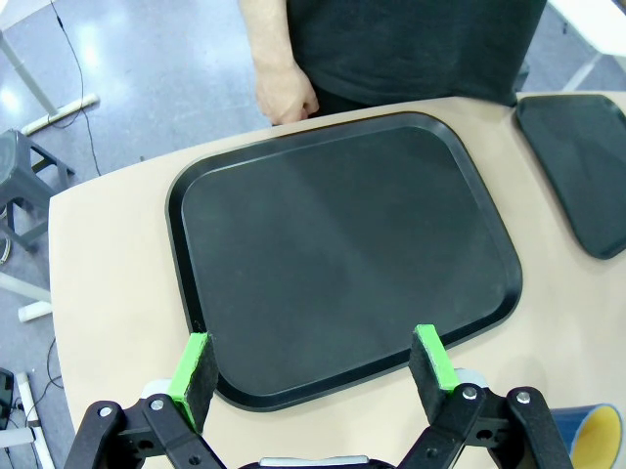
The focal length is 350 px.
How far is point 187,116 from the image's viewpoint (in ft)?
4.677

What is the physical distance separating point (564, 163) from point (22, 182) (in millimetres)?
1466

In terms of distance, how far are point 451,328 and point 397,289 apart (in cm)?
6.9

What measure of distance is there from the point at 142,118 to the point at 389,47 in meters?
1.389

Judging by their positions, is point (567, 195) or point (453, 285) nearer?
point (453, 285)

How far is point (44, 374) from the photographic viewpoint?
103.9 cm

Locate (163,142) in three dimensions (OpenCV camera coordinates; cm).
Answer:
(-63.3, -42.0, 138.2)

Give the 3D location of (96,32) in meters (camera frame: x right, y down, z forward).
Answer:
(-1.330, -1.281, 1.619)

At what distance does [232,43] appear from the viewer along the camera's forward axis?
62.52 inches

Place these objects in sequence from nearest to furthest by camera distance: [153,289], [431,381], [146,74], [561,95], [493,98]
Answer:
1. [431,381]
2. [153,289]
3. [493,98]
4. [561,95]
5. [146,74]

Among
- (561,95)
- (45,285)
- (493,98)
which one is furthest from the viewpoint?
(45,285)

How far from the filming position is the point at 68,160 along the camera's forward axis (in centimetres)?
133.3

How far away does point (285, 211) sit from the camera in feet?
1.174

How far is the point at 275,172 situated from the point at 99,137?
1436 mm

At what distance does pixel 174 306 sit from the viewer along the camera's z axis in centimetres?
32.3

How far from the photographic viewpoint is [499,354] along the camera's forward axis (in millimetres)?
324

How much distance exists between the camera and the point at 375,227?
1.177ft

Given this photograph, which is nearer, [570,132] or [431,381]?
[431,381]

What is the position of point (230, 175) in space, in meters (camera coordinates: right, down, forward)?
(-0.088, -0.070, 0.368)

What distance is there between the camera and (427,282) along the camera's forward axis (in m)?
0.342

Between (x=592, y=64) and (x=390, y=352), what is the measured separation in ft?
4.064

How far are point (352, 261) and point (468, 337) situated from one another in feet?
0.451

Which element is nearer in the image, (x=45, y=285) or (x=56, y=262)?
(x=56, y=262)
